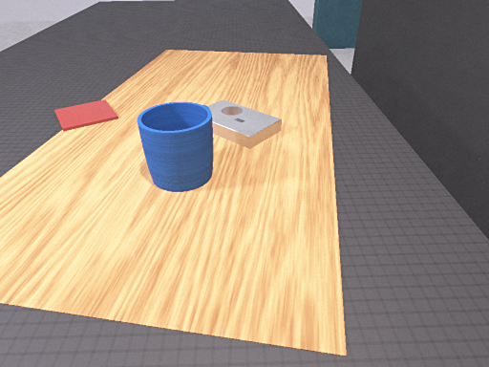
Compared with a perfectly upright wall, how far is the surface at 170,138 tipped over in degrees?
1 deg.
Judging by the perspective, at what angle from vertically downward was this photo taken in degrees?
55 deg.
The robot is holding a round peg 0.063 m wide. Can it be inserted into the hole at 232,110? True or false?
False.
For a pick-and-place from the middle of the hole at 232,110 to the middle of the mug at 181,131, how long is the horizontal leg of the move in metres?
0.136 m.
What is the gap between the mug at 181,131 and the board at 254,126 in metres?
0.031 m.
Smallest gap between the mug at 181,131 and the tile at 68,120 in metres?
0.145 m.
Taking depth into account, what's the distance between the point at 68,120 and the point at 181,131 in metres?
0.251 m.
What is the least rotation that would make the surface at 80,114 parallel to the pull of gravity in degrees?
90 deg.
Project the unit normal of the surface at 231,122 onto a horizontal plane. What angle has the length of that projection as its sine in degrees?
1 deg.
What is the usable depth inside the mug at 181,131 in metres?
0.064 m.
